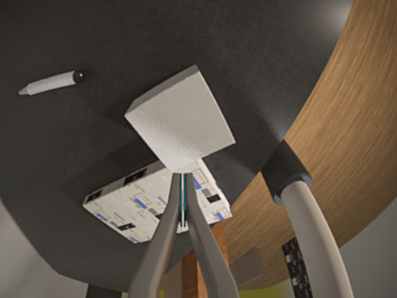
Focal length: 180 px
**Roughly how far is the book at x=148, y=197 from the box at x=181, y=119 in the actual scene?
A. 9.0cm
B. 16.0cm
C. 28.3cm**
B

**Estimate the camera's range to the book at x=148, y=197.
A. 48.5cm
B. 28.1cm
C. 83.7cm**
B

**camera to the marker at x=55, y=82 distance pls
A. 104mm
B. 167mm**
B

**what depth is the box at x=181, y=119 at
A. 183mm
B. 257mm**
A

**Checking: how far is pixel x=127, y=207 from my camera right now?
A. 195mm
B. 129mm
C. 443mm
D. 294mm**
D

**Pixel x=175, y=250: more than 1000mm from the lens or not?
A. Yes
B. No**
B

